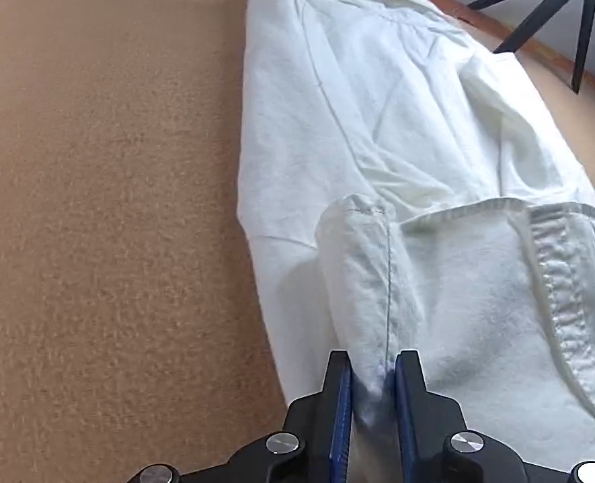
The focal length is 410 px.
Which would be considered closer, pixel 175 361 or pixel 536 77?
pixel 175 361

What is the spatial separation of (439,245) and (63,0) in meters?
0.29

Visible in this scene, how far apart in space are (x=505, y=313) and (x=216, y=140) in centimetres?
14.9

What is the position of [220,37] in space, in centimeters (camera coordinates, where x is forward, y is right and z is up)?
(23.2, -5.2, 12.5)

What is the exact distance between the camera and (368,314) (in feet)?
0.40

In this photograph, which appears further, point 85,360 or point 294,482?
point 85,360

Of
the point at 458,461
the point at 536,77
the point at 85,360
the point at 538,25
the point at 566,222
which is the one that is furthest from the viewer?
the point at 536,77

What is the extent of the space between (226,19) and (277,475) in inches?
10.35

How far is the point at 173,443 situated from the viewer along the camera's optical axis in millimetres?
116

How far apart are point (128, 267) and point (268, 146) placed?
0.250 ft

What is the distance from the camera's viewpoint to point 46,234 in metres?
0.14

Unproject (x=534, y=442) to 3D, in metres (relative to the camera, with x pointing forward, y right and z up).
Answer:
(0.127, 0.089, -0.079)

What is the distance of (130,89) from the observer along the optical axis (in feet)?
0.63

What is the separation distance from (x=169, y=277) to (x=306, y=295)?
5.1cm

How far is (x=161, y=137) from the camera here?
7.06 inches

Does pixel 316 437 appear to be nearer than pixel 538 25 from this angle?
Yes

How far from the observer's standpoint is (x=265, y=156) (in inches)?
6.72

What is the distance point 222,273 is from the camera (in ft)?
0.50

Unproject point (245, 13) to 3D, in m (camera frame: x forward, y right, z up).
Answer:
(0.255, -0.042, 0.156)

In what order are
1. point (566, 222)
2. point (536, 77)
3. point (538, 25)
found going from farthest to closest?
point (536, 77) → point (538, 25) → point (566, 222)

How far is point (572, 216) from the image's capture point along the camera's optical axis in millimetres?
174

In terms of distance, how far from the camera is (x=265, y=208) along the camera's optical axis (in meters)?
0.16

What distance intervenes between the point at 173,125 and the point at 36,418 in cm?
13.7
